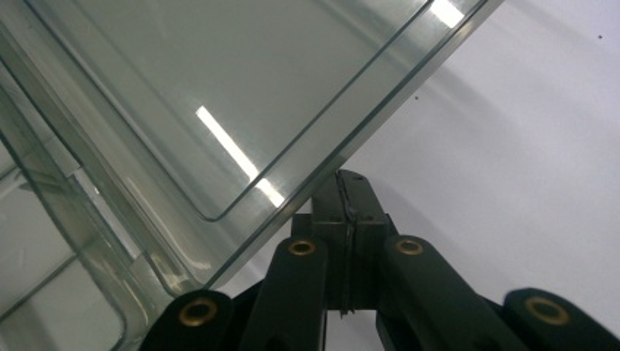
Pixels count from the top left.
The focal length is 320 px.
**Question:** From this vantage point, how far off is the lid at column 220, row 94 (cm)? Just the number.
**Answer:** 13

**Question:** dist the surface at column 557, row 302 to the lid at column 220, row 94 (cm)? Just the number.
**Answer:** 12

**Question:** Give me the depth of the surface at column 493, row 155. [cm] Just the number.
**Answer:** 11

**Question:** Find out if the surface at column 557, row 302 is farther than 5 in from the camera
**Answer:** Nope.

